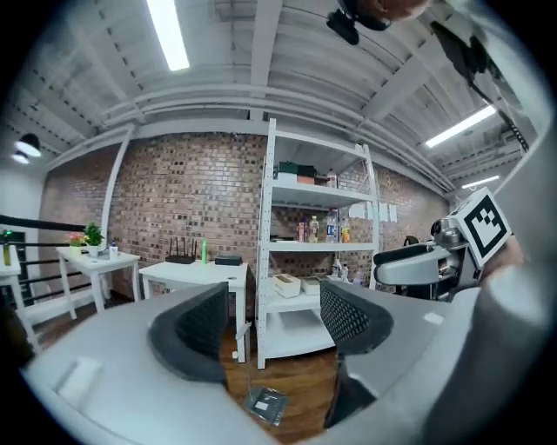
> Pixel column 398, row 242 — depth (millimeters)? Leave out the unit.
1822
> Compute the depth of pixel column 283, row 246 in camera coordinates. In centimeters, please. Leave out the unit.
82.5
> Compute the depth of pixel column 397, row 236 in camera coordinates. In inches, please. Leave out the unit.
72.0
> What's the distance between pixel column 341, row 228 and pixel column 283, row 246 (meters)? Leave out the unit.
0.593
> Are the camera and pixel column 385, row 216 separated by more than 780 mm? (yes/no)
Yes.
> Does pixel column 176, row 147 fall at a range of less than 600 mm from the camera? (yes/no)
No.
